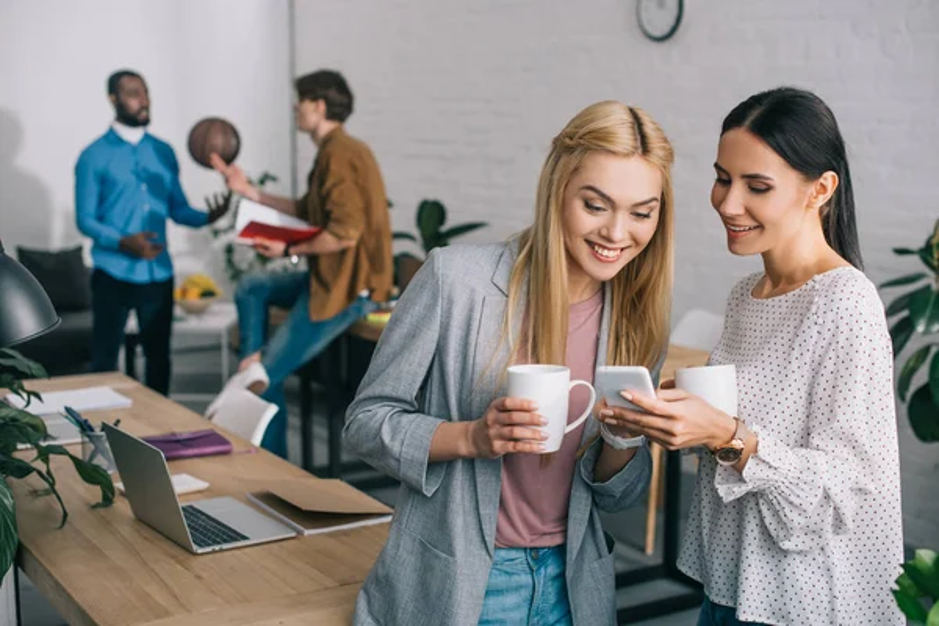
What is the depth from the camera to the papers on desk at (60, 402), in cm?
313.1
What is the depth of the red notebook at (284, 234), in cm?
418.0
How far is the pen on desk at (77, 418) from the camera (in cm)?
246.9
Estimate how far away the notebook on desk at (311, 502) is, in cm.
219.7
